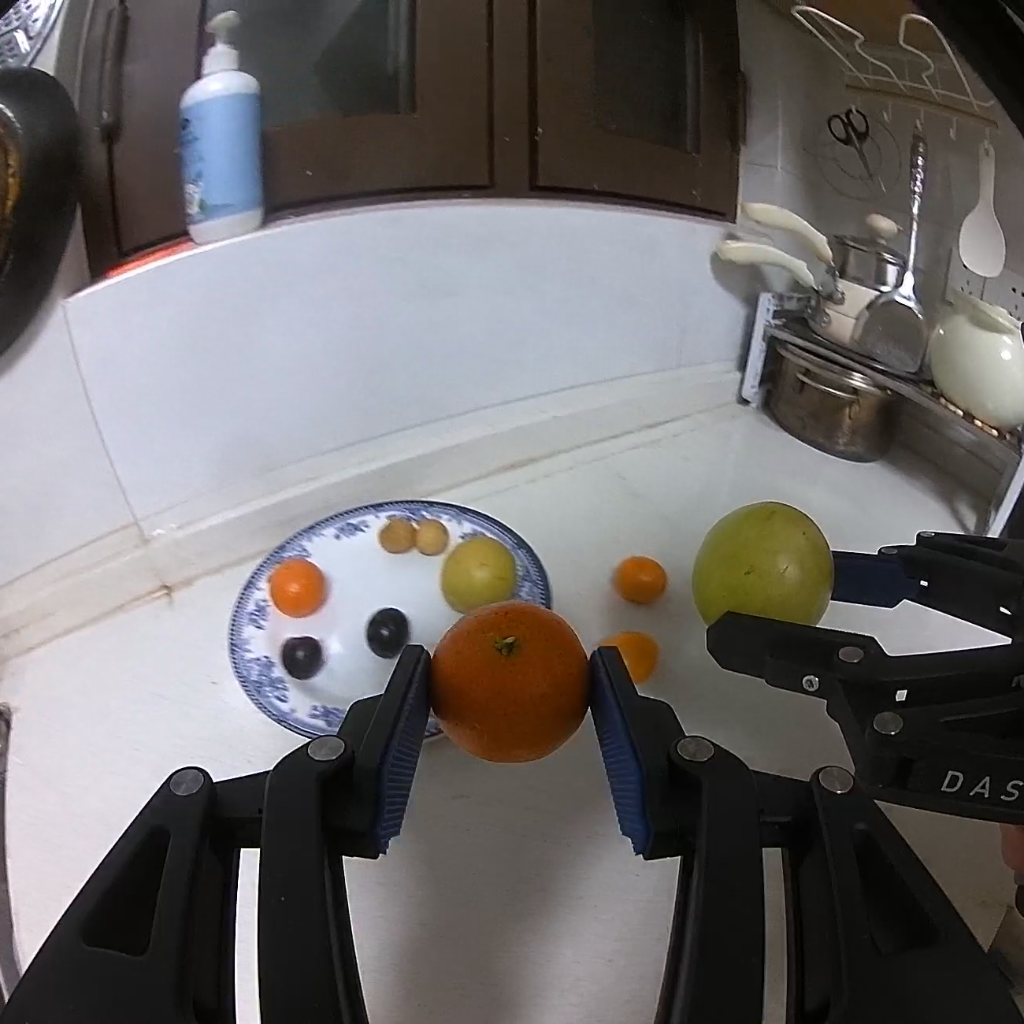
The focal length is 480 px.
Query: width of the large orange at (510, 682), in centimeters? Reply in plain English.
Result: The span of the large orange at (510, 682) from edge to edge is 4 centimeters.
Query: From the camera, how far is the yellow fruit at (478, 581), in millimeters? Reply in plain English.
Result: The yellow fruit at (478, 581) is at a depth of 291 millimeters.
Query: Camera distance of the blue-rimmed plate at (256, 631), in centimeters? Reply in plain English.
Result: Along the camera's viewing axis, the blue-rimmed plate at (256, 631) is 29 centimeters out.
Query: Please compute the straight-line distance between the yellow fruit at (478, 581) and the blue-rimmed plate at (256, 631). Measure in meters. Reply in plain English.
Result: The Euclidean distance from the yellow fruit at (478, 581) to the blue-rimmed plate at (256, 631) measures 0.16 meters.
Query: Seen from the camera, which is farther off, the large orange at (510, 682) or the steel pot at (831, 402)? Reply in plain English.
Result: Measured from the camera, the farther of the large orange at (510, 682) and the steel pot at (831, 402) is the steel pot.
